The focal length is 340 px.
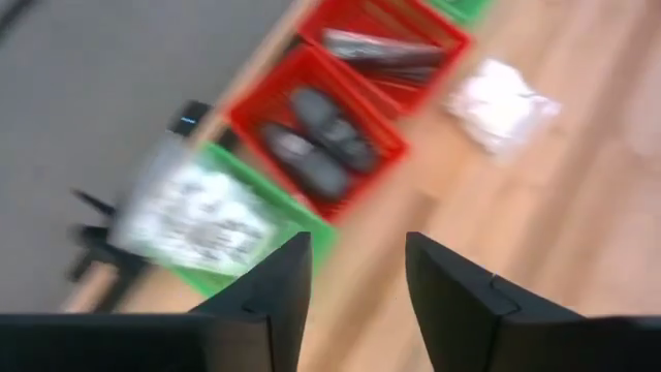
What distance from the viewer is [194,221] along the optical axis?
11.16 inches

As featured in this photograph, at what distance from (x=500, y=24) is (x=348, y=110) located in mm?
235

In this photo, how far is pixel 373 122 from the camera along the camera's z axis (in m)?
0.336

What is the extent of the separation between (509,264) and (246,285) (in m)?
0.360

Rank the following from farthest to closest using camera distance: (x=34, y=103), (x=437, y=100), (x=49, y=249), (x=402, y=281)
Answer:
(x=34, y=103), (x=49, y=249), (x=437, y=100), (x=402, y=281)

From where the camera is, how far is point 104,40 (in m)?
1.223

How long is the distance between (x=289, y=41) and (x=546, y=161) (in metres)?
0.328

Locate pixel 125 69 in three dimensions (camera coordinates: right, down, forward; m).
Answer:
(-0.748, -0.432, 1.197)

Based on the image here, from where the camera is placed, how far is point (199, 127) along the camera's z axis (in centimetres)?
37.5

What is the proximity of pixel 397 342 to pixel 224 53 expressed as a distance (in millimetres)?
1191

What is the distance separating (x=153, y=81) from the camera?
1187 millimetres

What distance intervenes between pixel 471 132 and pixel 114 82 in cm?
128.2

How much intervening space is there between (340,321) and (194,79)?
3.673 feet

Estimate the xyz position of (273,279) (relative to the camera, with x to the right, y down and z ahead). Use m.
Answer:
(-0.013, 0.019, 0.071)

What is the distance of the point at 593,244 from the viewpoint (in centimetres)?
36.2

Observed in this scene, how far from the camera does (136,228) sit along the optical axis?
0.272 m

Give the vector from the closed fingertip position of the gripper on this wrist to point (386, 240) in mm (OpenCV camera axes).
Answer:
(48, 35, 249)

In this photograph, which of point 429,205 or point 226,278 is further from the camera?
point 429,205

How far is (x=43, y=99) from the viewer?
1.171 metres

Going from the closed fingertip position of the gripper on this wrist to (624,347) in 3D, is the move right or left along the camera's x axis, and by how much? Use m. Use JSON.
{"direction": "right", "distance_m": 0.022}

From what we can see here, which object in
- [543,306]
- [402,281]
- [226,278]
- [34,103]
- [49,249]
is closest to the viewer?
[543,306]

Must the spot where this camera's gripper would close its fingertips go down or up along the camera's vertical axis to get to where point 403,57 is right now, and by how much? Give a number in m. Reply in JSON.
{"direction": "up", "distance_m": 0.161}

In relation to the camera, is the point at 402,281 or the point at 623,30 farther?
the point at 623,30

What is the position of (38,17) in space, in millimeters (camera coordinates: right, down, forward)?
(-1094, -641, 1236)

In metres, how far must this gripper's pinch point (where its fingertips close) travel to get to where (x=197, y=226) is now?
0.215

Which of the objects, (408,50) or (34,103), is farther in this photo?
(34,103)

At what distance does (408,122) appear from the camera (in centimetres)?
38.6
